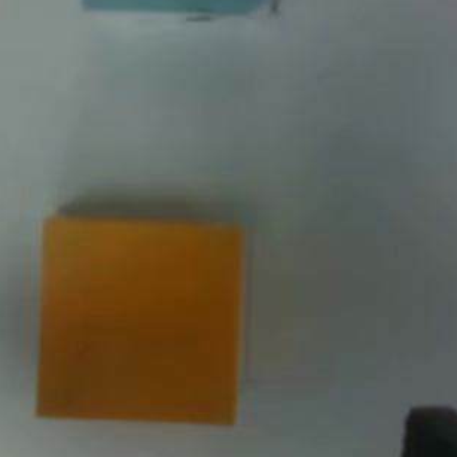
The estimated width of the smooth orange cube at 142,296 is 4.0 centimeters.
From the viewpoint of this photo, the smooth orange cube at 142,296 is 18.4 centimeters away.
